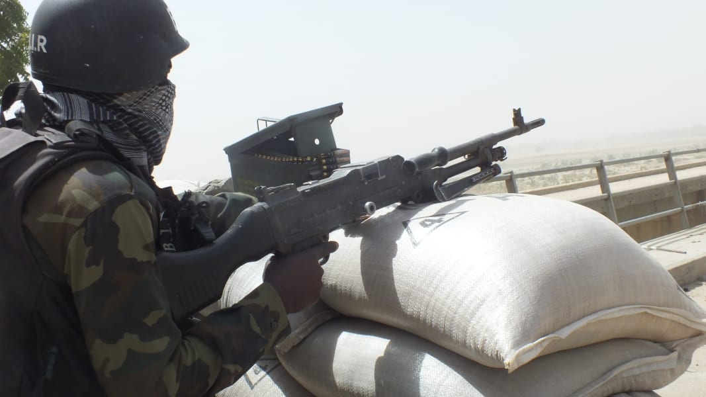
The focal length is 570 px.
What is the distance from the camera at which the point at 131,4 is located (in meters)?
1.33

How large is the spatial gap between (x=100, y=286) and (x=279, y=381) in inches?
43.6

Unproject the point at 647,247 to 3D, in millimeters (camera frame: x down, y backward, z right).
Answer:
(428, -5039, 2588)

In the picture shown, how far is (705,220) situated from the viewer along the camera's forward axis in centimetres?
787

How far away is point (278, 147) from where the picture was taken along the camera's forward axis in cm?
234

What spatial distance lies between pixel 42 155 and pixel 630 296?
1550 millimetres

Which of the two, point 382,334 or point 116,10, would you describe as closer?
point 116,10

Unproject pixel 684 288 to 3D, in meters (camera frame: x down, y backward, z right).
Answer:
(0.65, -4.18, 2.42)

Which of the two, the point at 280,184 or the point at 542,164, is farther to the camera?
the point at 542,164

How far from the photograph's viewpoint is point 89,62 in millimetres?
1280

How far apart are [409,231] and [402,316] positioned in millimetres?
256

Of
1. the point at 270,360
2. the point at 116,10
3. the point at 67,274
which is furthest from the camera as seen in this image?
the point at 270,360

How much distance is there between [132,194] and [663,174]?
14.3 m

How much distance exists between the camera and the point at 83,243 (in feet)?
3.22

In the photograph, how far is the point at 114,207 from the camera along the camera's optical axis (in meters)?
1.01

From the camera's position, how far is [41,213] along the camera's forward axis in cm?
101

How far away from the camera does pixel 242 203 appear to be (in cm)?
179

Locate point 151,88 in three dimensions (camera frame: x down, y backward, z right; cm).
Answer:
(-26, -137, -48)

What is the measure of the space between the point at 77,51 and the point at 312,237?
0.71 m

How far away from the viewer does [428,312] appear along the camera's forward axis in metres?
1.57

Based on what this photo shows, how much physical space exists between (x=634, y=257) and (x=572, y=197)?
6969 millimetres

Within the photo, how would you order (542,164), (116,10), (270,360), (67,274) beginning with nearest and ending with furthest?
1. (67,274)
2. (116,10)
3. (270,360)
4. (542,164)

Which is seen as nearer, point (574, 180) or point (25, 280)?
point (25, 280)
